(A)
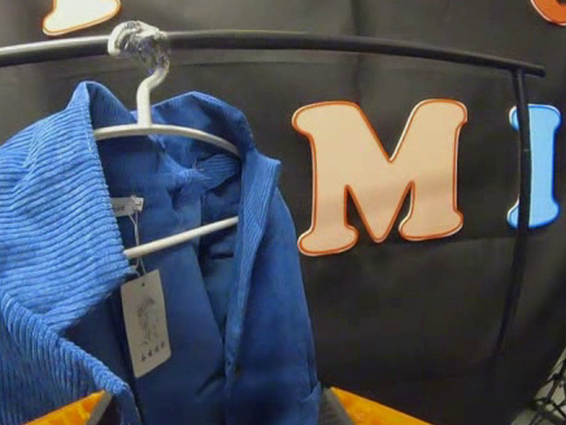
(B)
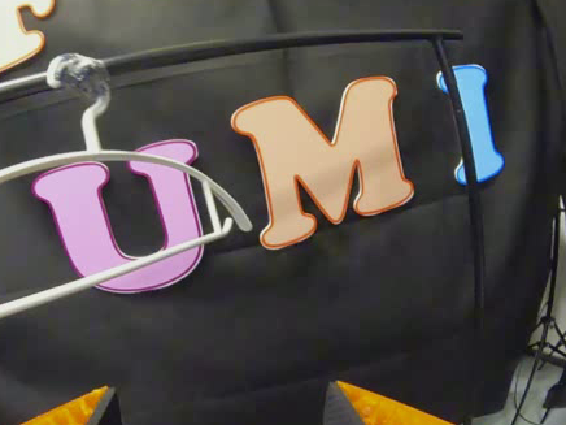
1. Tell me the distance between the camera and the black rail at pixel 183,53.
Somewhere near 0.326 m.
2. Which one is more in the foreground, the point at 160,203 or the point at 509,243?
The point at 160,203 is nearer the lens.
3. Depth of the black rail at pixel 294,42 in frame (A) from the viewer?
Estimated at 0.324 m.
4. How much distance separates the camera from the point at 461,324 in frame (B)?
0.846 m from the camera.
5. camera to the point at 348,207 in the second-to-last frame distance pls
The point at 348,207 in the second-to-last frame sits about 0.736 m away.
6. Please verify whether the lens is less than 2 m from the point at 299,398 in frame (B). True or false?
true
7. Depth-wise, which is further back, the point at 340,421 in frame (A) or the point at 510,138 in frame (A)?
The point at 510,138 in frame (A) is farther.
